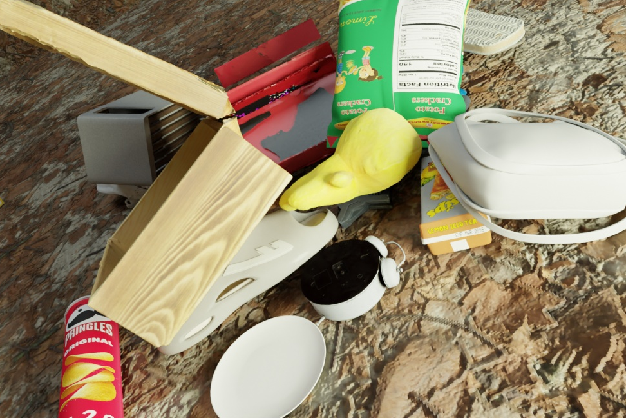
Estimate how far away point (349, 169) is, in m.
0.684
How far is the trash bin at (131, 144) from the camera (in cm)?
103.1
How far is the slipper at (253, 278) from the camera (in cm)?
72.0
